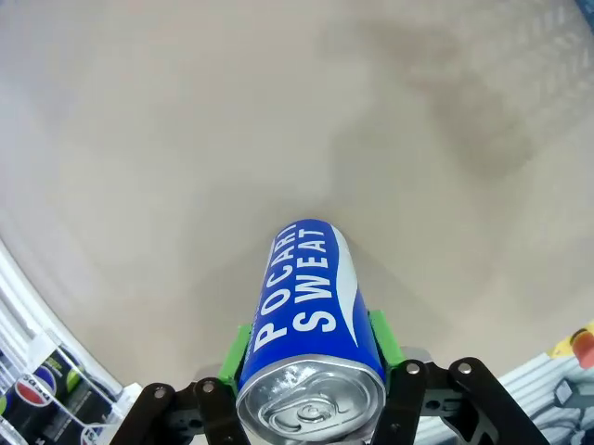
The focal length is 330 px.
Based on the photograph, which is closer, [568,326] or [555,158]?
[555,158]

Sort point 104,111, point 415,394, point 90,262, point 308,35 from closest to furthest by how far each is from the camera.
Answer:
point 415,394 → point 308,35 → point 104,111 → point 90,262

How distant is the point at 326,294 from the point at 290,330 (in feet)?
0.08

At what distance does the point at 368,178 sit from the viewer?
0.20 meters

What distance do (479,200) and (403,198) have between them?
0.05 m

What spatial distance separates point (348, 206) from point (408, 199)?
1.53 inches

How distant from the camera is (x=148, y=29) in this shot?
179mm

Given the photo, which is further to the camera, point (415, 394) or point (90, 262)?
point (90, 262)

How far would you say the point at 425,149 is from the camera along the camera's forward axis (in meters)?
0.19

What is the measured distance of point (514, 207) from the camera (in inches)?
7.61

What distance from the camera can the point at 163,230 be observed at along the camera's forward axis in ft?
0.78

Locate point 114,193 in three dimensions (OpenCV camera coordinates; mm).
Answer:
(-147, -36, 232)

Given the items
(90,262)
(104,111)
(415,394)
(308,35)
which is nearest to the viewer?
(415,394)

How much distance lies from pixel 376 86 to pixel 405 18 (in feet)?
0.15

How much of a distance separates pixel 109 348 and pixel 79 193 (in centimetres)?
17.4

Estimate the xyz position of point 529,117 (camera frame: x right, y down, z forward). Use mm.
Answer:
(142, -77, 168)

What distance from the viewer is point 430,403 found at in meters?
0.10

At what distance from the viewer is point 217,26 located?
6.90 inches

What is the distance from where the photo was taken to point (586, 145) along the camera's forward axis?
16.5 centimetres

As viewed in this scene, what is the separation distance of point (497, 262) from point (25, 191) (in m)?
0.42

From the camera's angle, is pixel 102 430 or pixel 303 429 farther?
pixel 102 430

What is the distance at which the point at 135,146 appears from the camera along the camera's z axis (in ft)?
0.70

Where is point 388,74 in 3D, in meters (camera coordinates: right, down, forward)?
(0.049, -0.096, 0.175)
